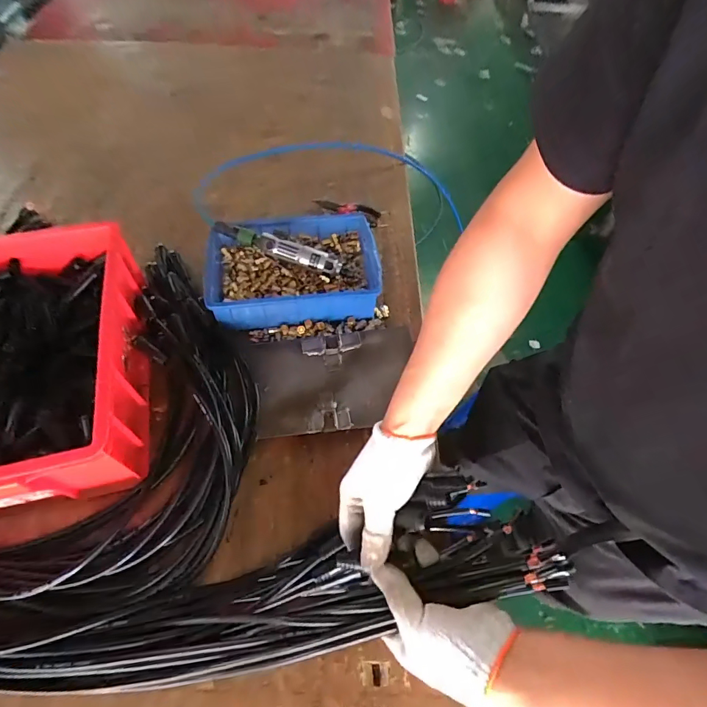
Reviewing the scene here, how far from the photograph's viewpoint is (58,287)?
26.19 inches

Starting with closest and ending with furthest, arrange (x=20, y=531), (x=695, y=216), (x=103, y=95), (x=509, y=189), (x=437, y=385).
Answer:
(x=695, y=216) → (x=509, y=189) → (x=437, y=385) → (x=20, y=531) → (x=103, y=95)

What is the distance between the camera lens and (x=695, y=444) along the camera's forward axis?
27.0 centimetres

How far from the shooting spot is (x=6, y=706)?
1.469 feet

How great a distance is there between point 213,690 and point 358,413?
0.38 metres

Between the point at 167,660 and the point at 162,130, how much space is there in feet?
4.72

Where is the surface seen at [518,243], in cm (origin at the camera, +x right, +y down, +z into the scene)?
(14.8, -9.8, 37.0)

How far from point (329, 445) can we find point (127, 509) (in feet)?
0.94

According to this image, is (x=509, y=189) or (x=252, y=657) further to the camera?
(x=252, y=657)

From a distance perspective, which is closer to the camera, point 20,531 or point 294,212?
point 20,531

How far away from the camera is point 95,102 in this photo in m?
1.23

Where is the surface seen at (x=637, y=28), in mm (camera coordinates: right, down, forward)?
(162, -185, 235)

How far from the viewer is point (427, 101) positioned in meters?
2.29

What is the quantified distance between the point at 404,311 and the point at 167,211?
59.4 cm

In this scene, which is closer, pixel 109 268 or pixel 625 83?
pixel 625 83

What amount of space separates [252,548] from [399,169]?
87.9cm

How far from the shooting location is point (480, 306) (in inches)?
15.50

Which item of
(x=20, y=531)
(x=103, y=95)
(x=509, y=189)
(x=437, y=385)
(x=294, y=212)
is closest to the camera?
(x=509, y=189)

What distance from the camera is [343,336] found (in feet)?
2.33

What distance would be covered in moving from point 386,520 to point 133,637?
32.7cm

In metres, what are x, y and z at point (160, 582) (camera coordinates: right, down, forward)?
(-0.238, 0.283, 0.510)

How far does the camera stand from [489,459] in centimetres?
67.7

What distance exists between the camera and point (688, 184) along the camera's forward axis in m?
0.23
